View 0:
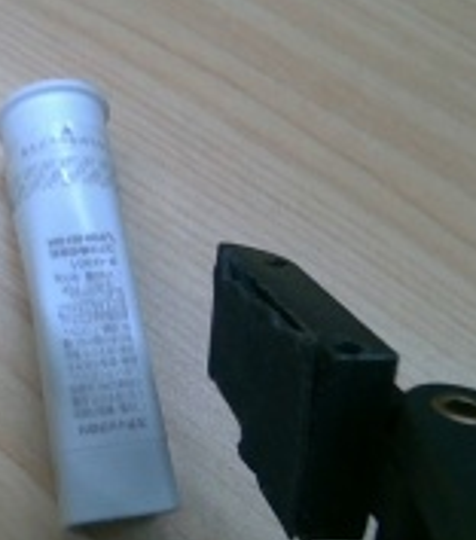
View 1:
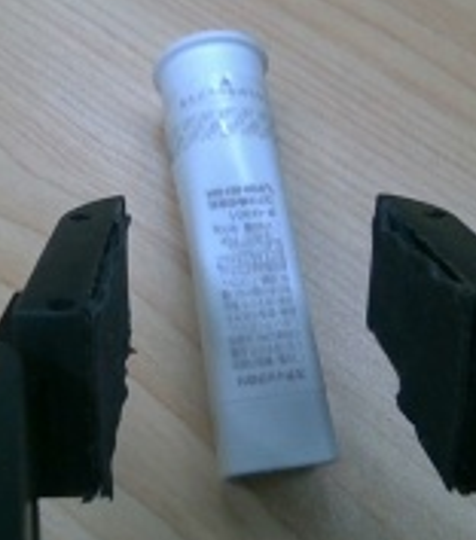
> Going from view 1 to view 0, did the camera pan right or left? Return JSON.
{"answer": "right"}
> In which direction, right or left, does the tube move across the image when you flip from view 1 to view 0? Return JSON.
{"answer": "left"}
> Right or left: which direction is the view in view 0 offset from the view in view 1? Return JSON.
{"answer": "right"}
